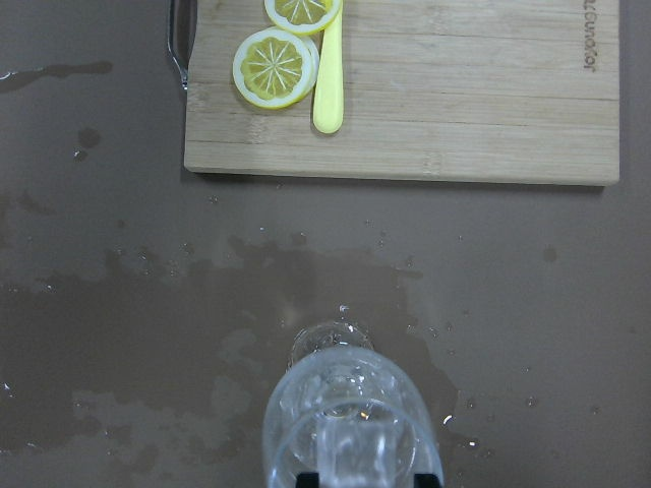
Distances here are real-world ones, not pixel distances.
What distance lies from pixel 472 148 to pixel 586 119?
0.297ft

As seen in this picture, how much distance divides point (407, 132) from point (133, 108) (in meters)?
0.213

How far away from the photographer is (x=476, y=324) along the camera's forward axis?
365 mm

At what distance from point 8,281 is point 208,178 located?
0.171 m

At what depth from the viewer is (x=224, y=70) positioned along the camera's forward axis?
1.158ft

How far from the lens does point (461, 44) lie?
358 mm

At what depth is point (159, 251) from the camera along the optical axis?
0.363 metres

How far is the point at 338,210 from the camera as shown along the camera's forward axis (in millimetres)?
367

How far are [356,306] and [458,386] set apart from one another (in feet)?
0.327

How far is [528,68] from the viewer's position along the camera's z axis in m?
0.359

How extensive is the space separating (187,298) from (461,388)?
0.222m

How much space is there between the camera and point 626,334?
0.367 metres

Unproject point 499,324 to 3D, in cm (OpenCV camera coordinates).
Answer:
(13.5, 6.4, 36.6)

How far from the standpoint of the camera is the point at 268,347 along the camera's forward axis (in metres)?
0.361

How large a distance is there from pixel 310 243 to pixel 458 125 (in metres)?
0.144

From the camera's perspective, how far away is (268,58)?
0.347 metres

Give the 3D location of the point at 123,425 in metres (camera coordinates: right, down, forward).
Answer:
(-0.154, 0.139, 0.356)

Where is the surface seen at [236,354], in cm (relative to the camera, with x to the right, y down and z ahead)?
(-6.9, 8.6, 36.1)
